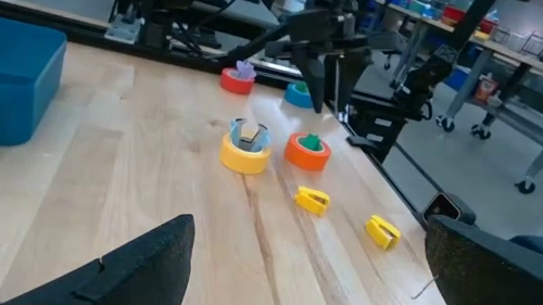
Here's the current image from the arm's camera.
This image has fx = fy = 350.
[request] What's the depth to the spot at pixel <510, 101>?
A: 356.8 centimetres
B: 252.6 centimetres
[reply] A
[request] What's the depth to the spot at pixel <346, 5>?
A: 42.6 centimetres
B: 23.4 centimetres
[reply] A
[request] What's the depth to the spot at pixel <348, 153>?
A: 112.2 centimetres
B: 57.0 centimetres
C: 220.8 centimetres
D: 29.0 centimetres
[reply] B
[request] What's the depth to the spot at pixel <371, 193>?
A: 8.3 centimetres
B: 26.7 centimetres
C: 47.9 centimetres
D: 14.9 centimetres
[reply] C
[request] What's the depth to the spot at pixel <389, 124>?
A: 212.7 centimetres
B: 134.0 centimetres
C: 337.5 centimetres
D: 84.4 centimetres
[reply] D
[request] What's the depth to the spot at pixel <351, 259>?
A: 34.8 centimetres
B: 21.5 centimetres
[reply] A
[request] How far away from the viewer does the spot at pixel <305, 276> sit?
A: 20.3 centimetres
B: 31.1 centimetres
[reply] B
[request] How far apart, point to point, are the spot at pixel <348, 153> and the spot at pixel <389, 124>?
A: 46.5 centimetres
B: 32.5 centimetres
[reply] B
